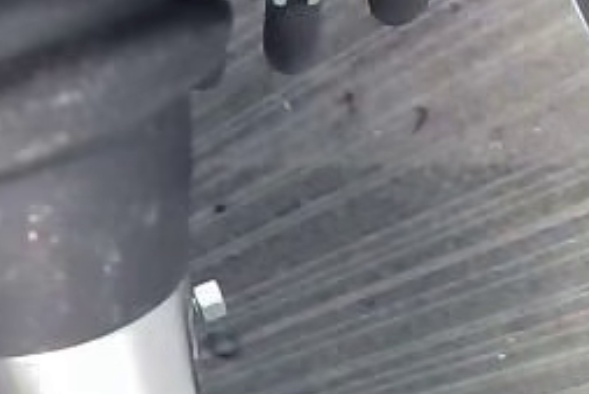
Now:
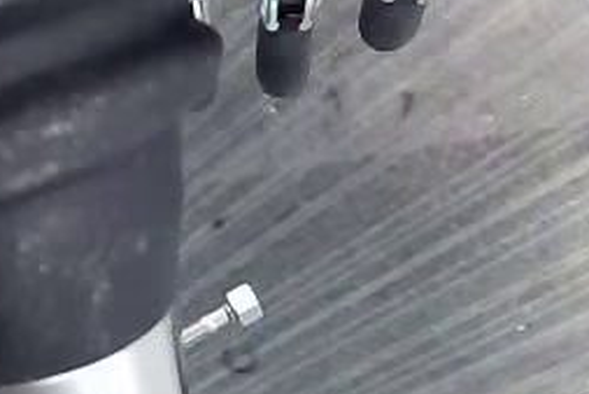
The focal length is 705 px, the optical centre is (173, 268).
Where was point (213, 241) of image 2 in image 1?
[212, 225]
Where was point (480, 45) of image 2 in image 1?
[503, 71]
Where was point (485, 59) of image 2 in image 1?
[505, 86]
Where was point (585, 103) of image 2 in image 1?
out of view
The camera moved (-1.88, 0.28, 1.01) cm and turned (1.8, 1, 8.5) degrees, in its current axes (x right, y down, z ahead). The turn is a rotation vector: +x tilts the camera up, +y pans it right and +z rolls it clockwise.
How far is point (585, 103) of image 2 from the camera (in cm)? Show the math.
Match in image 1: out of view, so can't triangulate
Depth ≈ 63.9 cm
